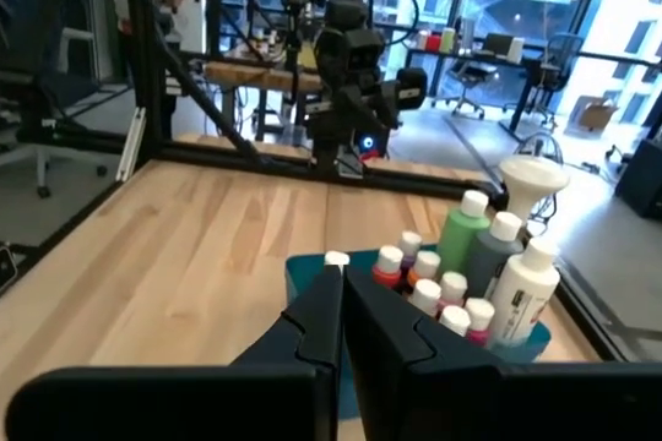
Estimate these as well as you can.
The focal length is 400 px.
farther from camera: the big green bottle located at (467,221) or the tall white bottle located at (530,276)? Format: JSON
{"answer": "big green bottle"}

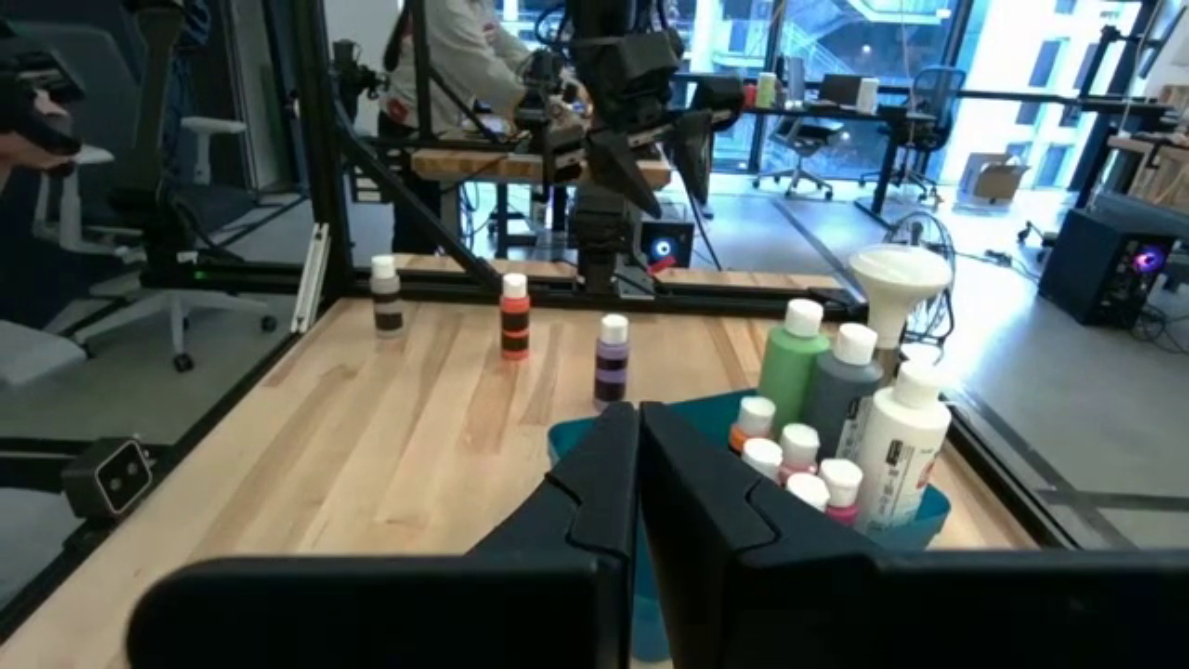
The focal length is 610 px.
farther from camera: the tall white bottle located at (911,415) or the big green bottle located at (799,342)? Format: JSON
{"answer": "big green bottle"}

